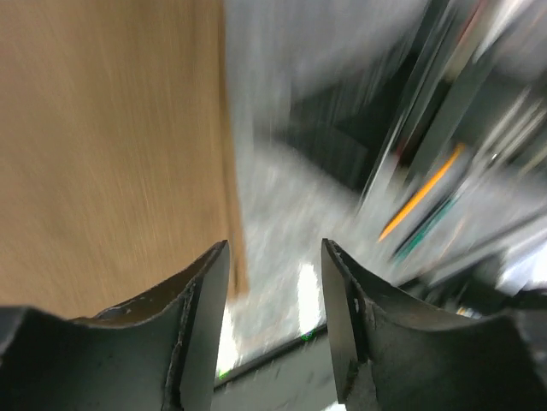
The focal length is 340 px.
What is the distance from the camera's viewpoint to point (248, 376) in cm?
33.4

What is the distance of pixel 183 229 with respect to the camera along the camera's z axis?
0.816 feet

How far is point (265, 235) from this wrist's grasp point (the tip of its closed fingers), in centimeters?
14.3

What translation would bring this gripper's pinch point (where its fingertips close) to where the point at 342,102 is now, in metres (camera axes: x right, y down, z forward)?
(0.034, -0.071, 0.020)

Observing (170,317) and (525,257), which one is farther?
(525,257)

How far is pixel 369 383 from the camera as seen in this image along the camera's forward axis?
73mm

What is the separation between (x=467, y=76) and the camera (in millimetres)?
139

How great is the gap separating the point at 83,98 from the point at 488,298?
0.518 metres

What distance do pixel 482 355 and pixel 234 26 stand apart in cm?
24.0

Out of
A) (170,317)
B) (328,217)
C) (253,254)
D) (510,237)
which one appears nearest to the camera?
(170,317)

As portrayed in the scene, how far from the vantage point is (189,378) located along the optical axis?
3.29 inches

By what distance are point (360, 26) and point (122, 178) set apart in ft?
0.735

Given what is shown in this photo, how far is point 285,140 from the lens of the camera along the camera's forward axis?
202 mm

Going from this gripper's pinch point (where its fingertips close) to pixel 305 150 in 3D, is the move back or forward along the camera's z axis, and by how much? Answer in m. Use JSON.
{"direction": "forward", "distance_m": 0.045}

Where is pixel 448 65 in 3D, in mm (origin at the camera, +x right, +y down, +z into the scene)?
(69, -57, 135)

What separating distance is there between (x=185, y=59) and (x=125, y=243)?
0.423ft

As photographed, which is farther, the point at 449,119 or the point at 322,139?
the point at 322,139

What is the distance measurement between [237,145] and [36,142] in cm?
12.5

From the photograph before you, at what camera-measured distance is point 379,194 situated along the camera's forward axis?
353 millimetres

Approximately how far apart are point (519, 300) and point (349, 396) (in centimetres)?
46.1

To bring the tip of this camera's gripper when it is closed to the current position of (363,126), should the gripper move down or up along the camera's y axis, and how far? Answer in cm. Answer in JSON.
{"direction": "up", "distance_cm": 5.9}

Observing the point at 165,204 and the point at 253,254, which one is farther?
the point at 253,254

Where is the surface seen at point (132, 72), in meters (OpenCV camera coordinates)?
(-0.086, -0.080, 0.198)

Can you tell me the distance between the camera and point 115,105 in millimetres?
199

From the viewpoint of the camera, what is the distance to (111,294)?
0.236m

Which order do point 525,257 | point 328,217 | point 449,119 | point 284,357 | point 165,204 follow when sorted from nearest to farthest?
point 449,119 < point 165,204 < point 328,217 < point 284,357 < point 525,257

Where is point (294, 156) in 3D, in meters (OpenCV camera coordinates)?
(0.010, -0.030, 0.201)
